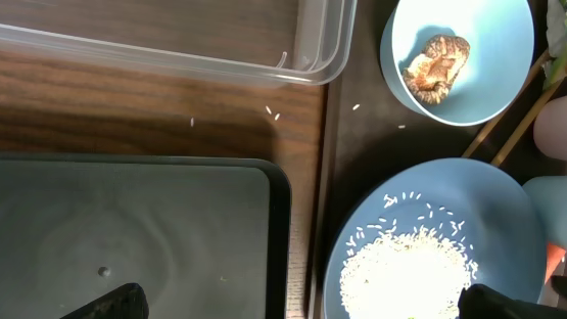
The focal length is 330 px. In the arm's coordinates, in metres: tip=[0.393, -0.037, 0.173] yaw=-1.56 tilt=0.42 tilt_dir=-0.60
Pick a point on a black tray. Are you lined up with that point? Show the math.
Black tray: at (175, 220)
Going straight down, the gripper lands at: (249, 201)
Error right in the image ~ -0.057 m
Error up in the image ~ -0.013 m
Image right, in the arm's axes = (cos(yaw), sin(yaw)) = (cos(-1.56), sin(-1.56)) = (0.011, -1.000)
Image up, in the arm's axes = (-sin(yaw), cos(yaw)) = (1.000, 0.011)
Move = error right * image right + error up * image up = -0.057 * (0.011, -1.000) + (-0.013) * (1.000, 0.011) = (-0.014, 0.057) m
Target = tip + move = (0.393, -0.037) + (-0.014, 0.057) = (0.379, 0.020) m
Distance to move = sqrt((-0.014)**2 + 0.057**2) = 0.059 m
Lined up (within 0.02 m)? 0.059 >= 0.02, so no
